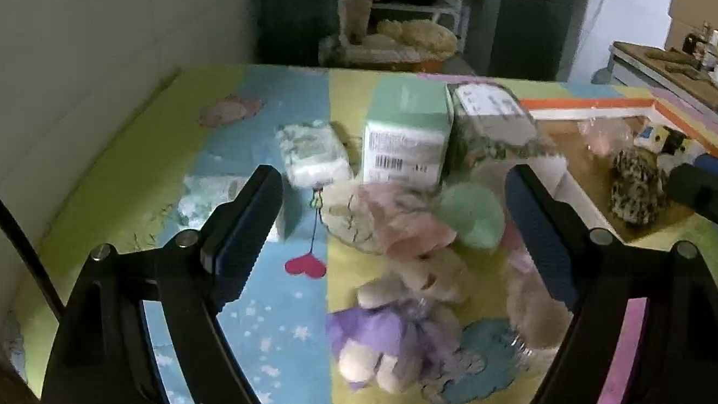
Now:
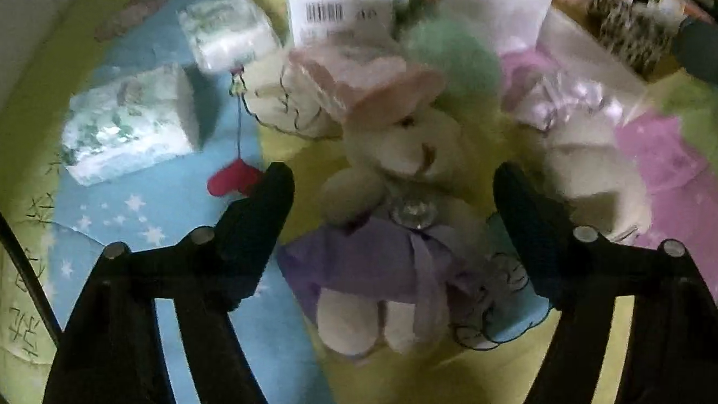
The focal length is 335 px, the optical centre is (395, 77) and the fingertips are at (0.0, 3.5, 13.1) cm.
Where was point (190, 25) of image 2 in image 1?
[285, 145]
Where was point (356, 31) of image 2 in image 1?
[409, 179]
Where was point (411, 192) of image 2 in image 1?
[415, 298]
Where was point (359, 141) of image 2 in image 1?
[392, 263]
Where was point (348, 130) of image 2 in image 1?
[387, 256]
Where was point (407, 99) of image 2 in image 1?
[428, 243]
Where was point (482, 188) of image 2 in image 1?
[469, 305]
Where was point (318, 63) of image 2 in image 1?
[377, 203]
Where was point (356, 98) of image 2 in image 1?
[395, 237]
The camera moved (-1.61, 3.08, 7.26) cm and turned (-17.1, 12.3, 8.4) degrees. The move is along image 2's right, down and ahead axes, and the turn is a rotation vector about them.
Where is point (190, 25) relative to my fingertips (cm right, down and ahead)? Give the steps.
Same point in image 1: (285, 145)
Lens distortion: too large to triangulate
Depth ≈ 18.6 cm
Right of the camera ≈ -13.3 cm
Down from the camera ≈ -3.4 cm
From the fingertips = (right, down, depth) − fingertips = (-13.3, -3.4, 18.6) − (0.0, 3.5, 13.1) = (-13.3, -6.9, 5.5) cm
Between the fingers? no
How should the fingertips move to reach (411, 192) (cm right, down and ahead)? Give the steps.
Same point in image 1: (415, 298)
Lens distortion: too large to triangulate
Depth ≈ 10.6 cm
Right of the camera ≈ 0.5 cm
Down from the camera ≈ 3.8 cm
From the fingertips = (right, down, depth) − fingertips = (0.5, 3.8, 10.6) − (0.0, 3.5, 13.1) = (0.5, 0.3, -2.5) cm
Between the fingers? yes
